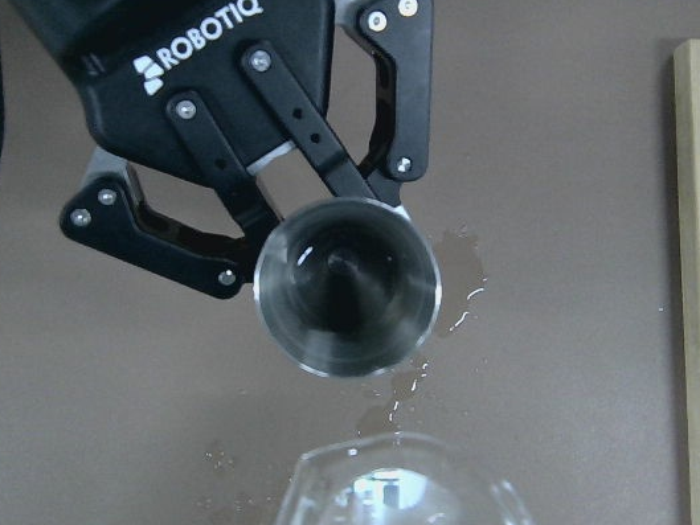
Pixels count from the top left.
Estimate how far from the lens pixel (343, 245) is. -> 187 mm
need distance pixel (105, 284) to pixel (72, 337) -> 36 mm
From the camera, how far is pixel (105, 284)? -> 350 mm
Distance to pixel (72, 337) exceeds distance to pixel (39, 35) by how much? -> 185 mm
